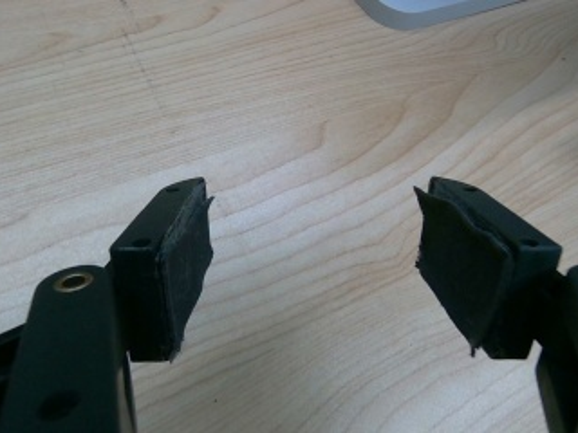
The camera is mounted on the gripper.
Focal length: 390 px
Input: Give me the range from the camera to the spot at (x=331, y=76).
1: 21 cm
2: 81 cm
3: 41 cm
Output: 1
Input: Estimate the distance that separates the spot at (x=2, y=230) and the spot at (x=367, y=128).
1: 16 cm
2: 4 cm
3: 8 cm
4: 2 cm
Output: 1
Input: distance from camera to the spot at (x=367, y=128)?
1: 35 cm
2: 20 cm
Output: 2
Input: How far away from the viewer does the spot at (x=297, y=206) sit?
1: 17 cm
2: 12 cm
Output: 1
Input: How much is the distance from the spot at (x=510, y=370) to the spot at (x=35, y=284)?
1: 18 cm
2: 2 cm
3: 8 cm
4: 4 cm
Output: 1
